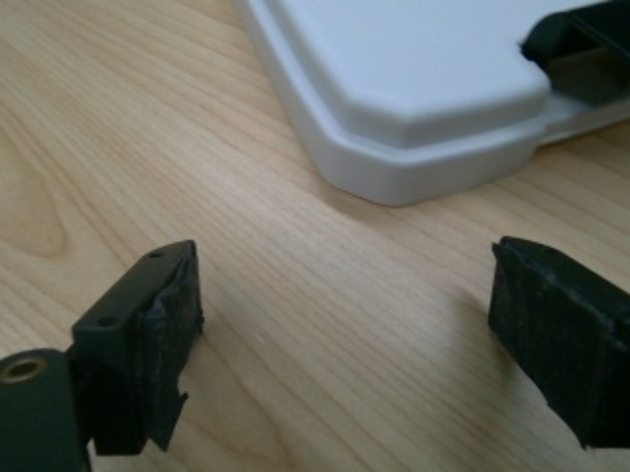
| farther from viewpoint pixel (101, 351) vs pixel (349, 217) | Pixel (349, 217) |
| pixel (278, 374) distance to camera | 4 inches |
| estimated 3D distance, pixel (349, 217) to pixel (278, 374) | 2 inches |
| lens-to-pixel (276, 183) distance | 5 inches |
| depth of pixel (373, 79) | 4 inches |
| pixel (71, 126) depth value | 5 inches |
